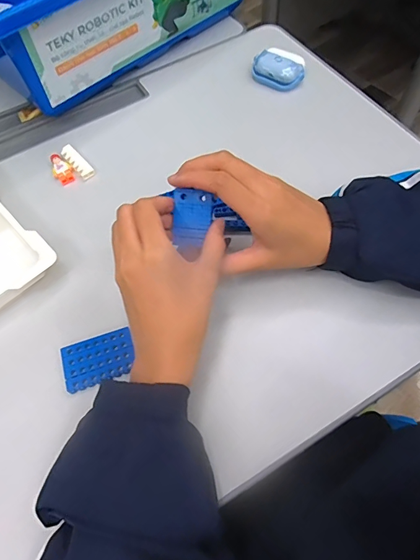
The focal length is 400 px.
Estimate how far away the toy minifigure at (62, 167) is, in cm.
46.9
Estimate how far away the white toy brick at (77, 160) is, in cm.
47.6
